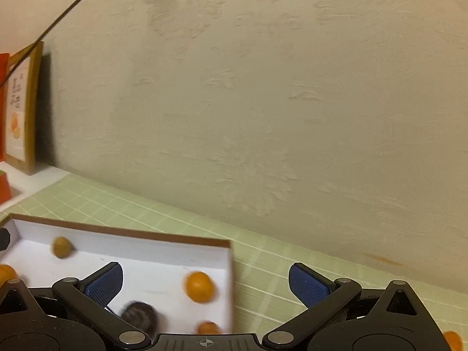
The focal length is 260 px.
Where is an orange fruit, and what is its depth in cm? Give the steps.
Pixel: (198, 283)
Endpoints: (185, 287), (214, 287)
Apparent size = 214 − 185 = 29 px
Real size ≈ 3.1 cm
Distance = focal length × real size ÷ apparent size = 260 × 3.1 ÷ 29 = 27.8 cm
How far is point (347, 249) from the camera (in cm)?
34.4
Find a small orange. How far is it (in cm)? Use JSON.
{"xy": [207, 328], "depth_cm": 21.2}
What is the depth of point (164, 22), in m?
0.330
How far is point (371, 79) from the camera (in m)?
0.241
